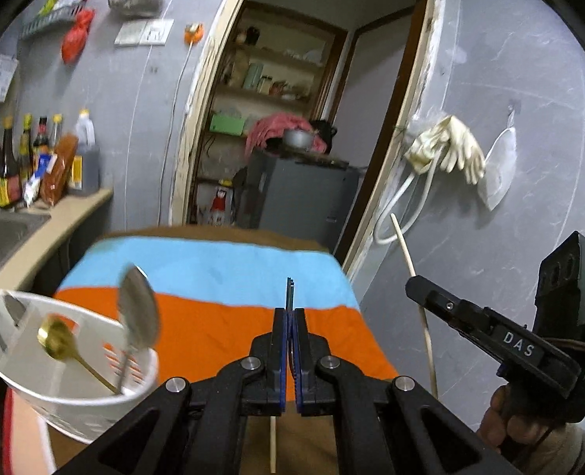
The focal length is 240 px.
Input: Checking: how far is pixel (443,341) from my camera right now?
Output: 0.627m
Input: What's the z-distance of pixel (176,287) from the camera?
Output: 0.320m
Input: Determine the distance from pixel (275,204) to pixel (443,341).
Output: 0.935m
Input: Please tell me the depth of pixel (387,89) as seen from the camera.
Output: 1.089m
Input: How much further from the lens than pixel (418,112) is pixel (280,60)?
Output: 0.874m
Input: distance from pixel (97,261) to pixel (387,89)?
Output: 1.449m
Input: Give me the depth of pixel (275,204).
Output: 1.165m
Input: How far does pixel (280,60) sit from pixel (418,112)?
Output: 1.444m
